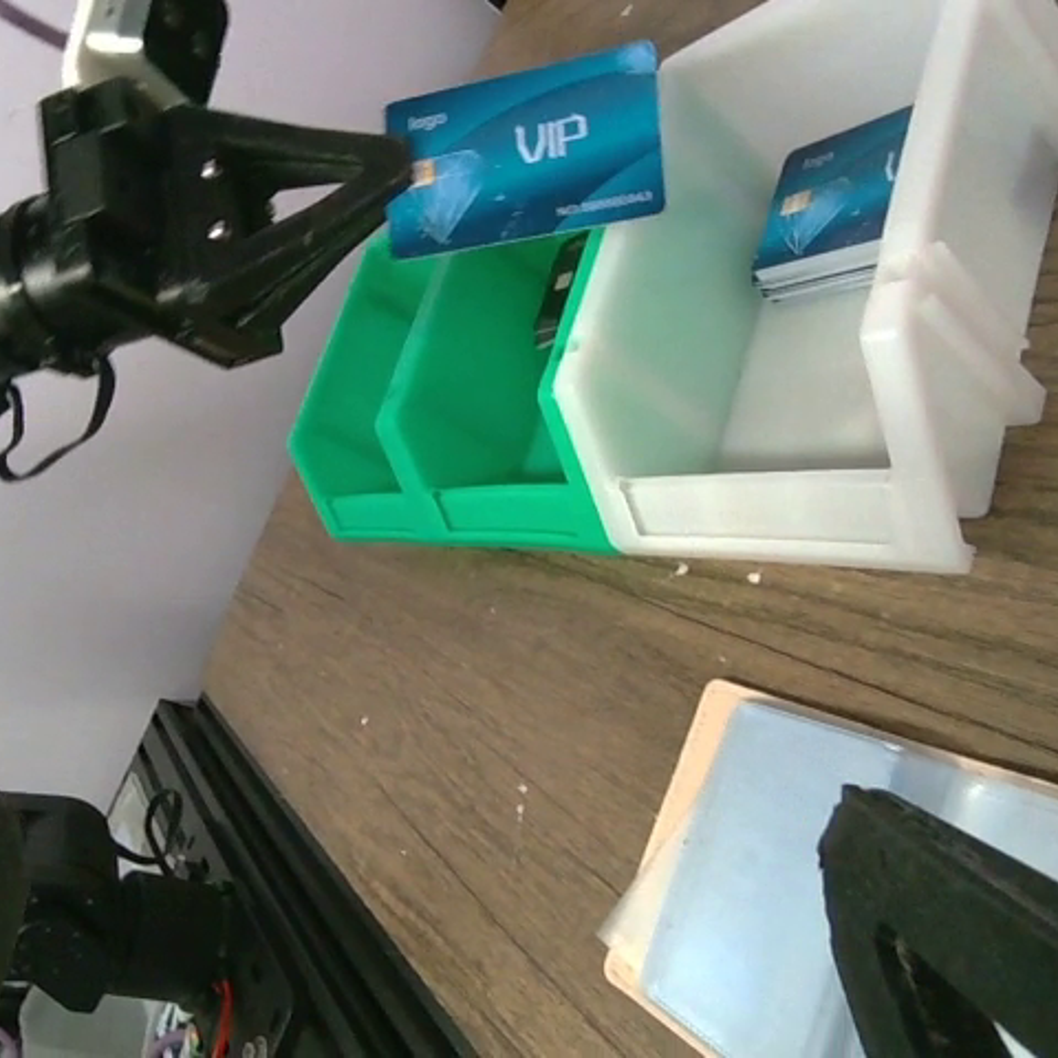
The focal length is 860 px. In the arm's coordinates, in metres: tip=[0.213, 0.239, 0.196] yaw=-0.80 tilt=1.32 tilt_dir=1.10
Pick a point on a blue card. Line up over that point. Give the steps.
Blue card: pixel (538, 153)
Going straight down, the gripper lands: right of the image
Offset right in the image ≈ 0.002 m
Offset up in the image ≈ 0.220 m
Image right, in the arm's axes = (cos(yaw), sin(yaw)) = (cos(-0.80), sin(-0.80)) = (0.697, -0.717)
Image up, in the arm's axes = (-sin(yaw), cos(yaw)) = (0.717, 0.697)
Move = offset right · image right + offset up · image up = 0.002 · (0.697, -0.717) + 0.220 · (0.717, 0.697) = (0.159, 0.152) m
Target = tip + move = (0.213, 0.239) + (0.159, 0.152) = (0.372, 0.391) m
Distance to move = √(0.159² + 0.152²) = 0.220 m
Lined up before moving (within 0.02 m)? 0.220 ≥ 0.02, so no
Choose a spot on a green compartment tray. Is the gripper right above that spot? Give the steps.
Green compartment tray: pixel (430, 439)
Going straight down, the gripper lands: right of the image
Offset right in the image ≈ -0.140 m
Offset up in the image ≈ 0.262 m
Image right, in the arm's axes = (cos(yaw), sin(yaw)) = (cos(-0.80), sin(-0.80)) = (0.697, -0.717)
Image up, in the arm's axes = (-sin(yaw), cos(yaw)) = (0.717, 0.697)
Move = offset right · image right + offset up · image up = -0.140 · (0.697, -0.717) + 0.262 · (0.717, 0.697) = (0.090, 0.283) m
Target = tip + move = (0.213, 0.239) + (0.090, 0.283) = (0.303, 0.522) m
Distance to move = √(0.090² + 0.283²) = 0.297 m
Lined up (within 0.02 m)? 0.297 ≥ 0.02, so no
